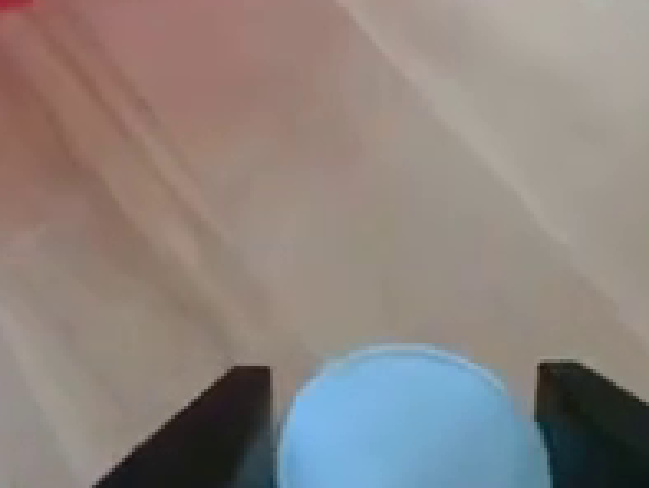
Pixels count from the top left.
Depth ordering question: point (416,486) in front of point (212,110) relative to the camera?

Yes.

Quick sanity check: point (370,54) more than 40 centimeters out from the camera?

No.

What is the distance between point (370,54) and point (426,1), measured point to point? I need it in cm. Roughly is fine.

Roughly 2 centimeters.

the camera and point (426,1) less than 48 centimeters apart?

Yes.

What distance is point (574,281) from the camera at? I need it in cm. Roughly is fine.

Roughly 18 centimeters.

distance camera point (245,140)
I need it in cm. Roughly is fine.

Roughly 20 centimeters.

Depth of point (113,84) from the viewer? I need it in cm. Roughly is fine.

Roughly 20 centimeters.

